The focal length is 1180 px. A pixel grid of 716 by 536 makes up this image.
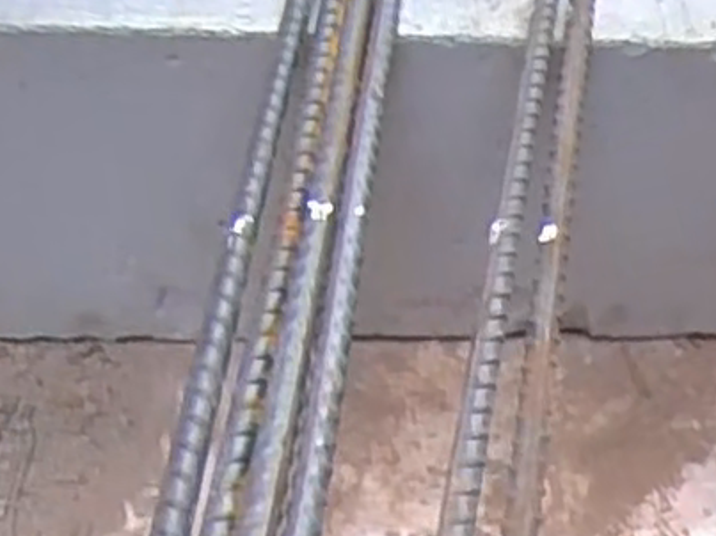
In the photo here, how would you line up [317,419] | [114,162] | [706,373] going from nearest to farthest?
[317,419], [114,162], [706,373]

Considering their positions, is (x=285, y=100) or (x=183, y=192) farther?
(x=183, y=192)

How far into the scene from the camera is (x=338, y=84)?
1.576 feet

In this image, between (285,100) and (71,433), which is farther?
(71,433)

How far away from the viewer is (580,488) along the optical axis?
1.925 feet

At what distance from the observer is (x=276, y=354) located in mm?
379

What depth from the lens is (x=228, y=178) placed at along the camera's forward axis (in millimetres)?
582

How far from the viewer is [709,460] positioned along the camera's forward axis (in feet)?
1.975

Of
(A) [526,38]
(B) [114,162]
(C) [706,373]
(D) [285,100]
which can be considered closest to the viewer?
(D) [285,100]

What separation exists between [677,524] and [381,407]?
0.164 m

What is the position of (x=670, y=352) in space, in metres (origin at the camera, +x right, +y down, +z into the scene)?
(0.175, 0.047, 0.648)

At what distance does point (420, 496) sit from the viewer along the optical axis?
58.5cm

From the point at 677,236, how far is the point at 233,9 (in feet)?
0.829

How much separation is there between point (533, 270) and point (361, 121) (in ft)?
0.319

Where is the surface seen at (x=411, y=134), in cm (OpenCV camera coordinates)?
(2.5, -6.3, 55.2)

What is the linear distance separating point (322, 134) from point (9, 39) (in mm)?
156

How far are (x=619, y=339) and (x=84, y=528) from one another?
0.296m

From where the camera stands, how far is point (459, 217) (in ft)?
1.916

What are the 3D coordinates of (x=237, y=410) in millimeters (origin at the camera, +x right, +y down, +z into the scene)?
(-37, 44, 370)

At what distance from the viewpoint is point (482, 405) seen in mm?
366

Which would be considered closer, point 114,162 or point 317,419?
point 317,419

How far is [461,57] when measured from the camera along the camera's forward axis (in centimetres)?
52.5
